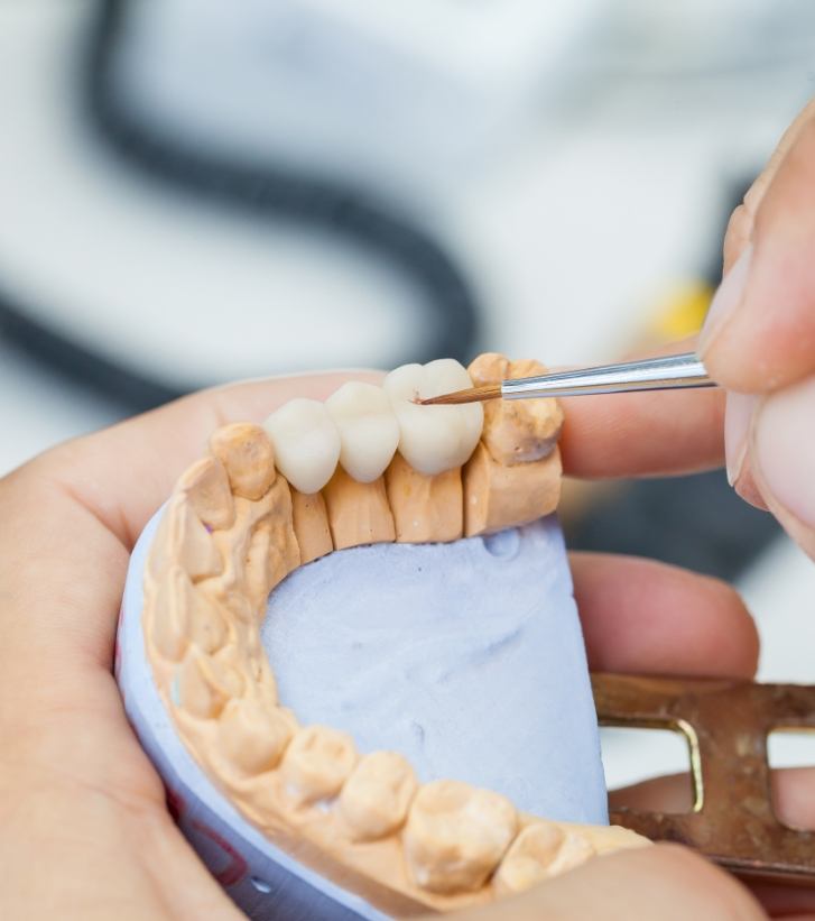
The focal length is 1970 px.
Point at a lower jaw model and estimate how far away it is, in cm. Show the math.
Pixel: (372, 655)
Opposite edges: (354, 386), (386, 915)
Apparent size = sqrt((386 - 354)**2 + (915 - 386)**2) = 530 px
True size ~ 5.9 cm
Distance = focal length * true size / apparent size = 1970 * 5.9 / 530 = 21.9 cm
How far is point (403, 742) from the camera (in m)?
0.217
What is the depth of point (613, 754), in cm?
32.8
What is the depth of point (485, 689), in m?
0.229
